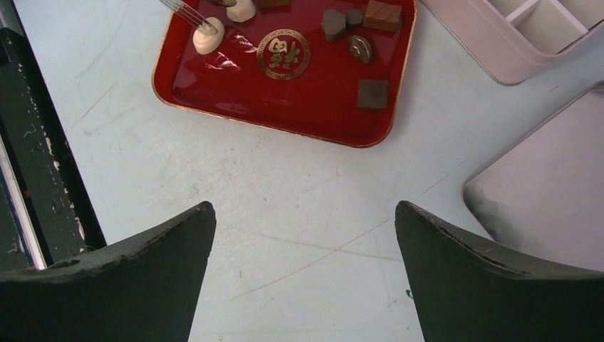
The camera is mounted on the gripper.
Does reaching the red tray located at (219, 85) mean moving the hand left or right?
A: left
B: right
-> A
How far is the red tray from me, looking through this camera?
A: 68.3 centimeters
B: 31.9 centimeters
-> B
